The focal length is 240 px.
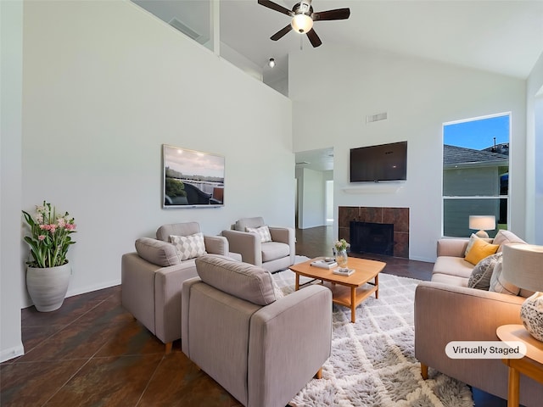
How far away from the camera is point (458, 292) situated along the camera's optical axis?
54.2 inches

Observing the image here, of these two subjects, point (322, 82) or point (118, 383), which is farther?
point (322, 82)

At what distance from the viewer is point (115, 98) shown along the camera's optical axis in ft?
10.5

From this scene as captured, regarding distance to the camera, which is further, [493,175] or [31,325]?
[493,175]

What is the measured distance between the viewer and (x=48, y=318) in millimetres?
2324

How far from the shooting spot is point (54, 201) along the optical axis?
272cm

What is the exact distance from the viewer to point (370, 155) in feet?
16.7

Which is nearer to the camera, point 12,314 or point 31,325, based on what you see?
point 12,314

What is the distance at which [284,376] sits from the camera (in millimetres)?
1223

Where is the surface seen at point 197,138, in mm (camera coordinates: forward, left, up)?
(4195, 1324, 1158)

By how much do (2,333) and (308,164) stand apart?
27.8 feet

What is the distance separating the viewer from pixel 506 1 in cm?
245

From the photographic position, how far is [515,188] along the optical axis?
3.68 m

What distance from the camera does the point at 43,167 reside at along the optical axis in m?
2.65

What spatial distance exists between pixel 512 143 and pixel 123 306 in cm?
580

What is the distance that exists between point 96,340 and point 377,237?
16.1ft

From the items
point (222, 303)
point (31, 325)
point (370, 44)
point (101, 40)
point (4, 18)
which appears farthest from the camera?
point (370, 44)

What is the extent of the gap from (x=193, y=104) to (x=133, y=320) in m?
3.41

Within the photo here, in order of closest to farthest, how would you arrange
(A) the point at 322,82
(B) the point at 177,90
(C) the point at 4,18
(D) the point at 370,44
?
(C) the point at 4,18 < (B) the point at 177,90 < (D) the point at 370,44 < (A) the point at 322,82

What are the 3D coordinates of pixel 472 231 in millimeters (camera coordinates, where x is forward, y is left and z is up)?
(4203, -3586, -508)

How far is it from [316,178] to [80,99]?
8.87 m

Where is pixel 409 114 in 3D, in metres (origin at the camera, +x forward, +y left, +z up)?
(4.65, -2.73, 1.77)

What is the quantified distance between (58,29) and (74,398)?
369 centimetres
